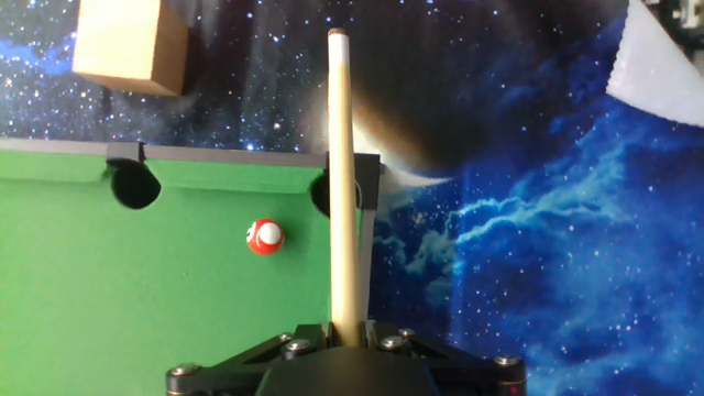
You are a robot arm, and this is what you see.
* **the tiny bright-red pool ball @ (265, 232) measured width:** 2.4 centimeters
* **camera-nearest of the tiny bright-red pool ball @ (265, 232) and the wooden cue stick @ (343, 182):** the wooden cue stick
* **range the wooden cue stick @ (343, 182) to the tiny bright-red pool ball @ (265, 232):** 16.1 centimeters
